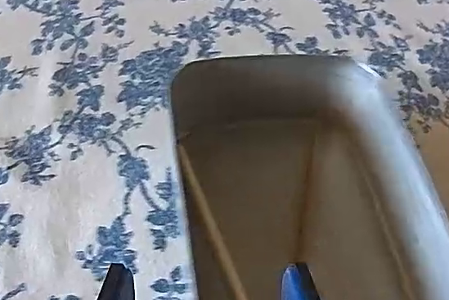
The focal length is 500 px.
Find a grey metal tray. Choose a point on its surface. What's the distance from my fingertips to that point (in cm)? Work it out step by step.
Where the fingertips would meet: at (209, 283), depth ≈ 13.1 cm
Grey metal tray: at (424, 202), depth ≈ 23.2 cm
Forward = object depth − fingertip depth = 23.2 − 13.1 = 10.1 cm
Right of the fingertips ≈ 10.6 cm
Down from the fingertips ≈ -1.0 cm
Total distance = √(forward² + right² + down²) = √(10.1² + 10.6² + (-1.0)²) = 14.7 cm
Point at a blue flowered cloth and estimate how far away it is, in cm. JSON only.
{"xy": [15, 103], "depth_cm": 32.0}
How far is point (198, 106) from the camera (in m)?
0.293
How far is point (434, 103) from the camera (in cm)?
34.7
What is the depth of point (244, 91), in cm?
29.6
